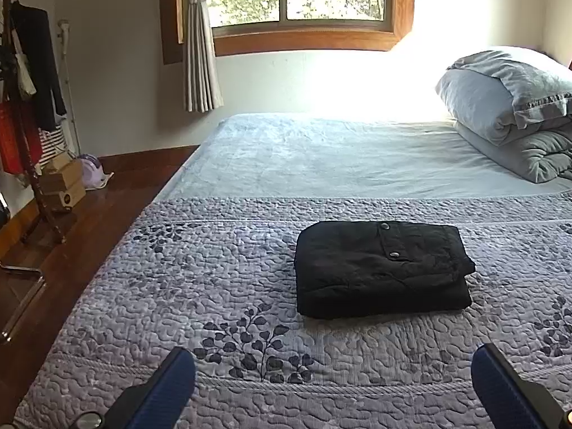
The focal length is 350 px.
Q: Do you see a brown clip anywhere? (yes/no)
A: no
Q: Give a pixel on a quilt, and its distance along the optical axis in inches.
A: x=389, y=405, 18 in
